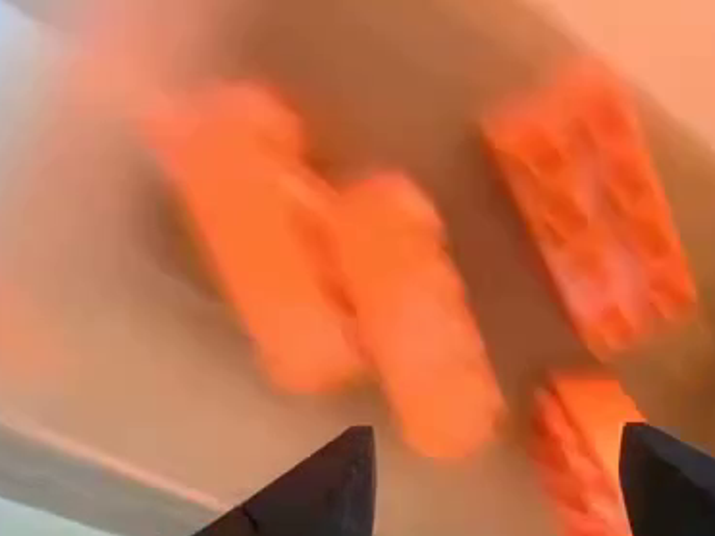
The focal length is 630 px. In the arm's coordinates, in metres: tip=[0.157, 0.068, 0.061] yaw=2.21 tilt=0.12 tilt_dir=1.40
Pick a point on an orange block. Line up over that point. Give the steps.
Orange block: at (563, 135)
Spot straight below the gripper: (473, 334)
Gap right in the picture ≈ 0.021 m
Gap up in the picture ≈ 0.044 m
Picture right, in the arm's axes = (cos(yaw), sin(yaw)) = (cos(2.21), sin(2.21)) = (-0.597, 0.803)
Picture up, in the arm's axes = (-sin(yaw), cos(yaw)) = (-0.803, -0.597)
Move = gap right × picture right + gap up × picture up = 0.021 × (-0.597, 0.803) + 0.044 × (-0.803, -0.597) = (-0.048, -0.009) m
Goal = tip + move = (0.157, 0.068) + (-0.048, -0.009) = (0.109, 0.059) m
Length of the move = √((-0.048)² + (-0.009)²) = 0.049 m
Lined up already (within 0.02 m)? 0.049 ≥ 0.02, so no
